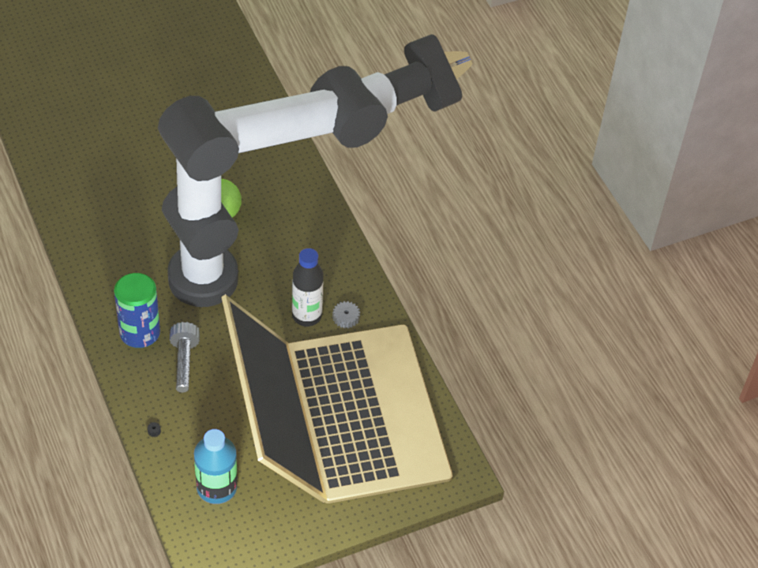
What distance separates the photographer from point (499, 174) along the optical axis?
4.184 m

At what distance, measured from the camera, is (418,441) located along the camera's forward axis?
255.7 centimetres

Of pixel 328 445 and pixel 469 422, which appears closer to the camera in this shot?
pixel 328 445

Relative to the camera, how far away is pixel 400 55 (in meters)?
4.432

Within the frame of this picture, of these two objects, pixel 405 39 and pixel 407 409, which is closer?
pixel 407 409

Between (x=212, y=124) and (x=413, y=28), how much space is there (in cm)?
214.7

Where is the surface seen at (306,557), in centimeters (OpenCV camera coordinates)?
(-10.8, 40.9, 243.6)

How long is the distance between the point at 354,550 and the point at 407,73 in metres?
0.757

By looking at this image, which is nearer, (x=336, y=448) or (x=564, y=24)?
(x=336, y=448)

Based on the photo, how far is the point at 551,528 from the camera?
3.559m

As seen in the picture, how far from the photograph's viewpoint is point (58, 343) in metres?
3.792

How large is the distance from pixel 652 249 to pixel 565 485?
730 millimetres

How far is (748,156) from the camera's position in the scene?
3.900 m

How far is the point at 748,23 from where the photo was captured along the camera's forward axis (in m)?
3.489

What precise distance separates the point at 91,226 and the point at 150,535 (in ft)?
3.095

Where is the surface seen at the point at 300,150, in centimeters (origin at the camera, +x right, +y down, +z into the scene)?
(-14.2, -24.1, 293.7)

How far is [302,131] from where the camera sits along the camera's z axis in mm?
2515

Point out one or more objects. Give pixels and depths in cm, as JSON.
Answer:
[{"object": "bottle", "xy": [307, 289], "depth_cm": 261.8}]
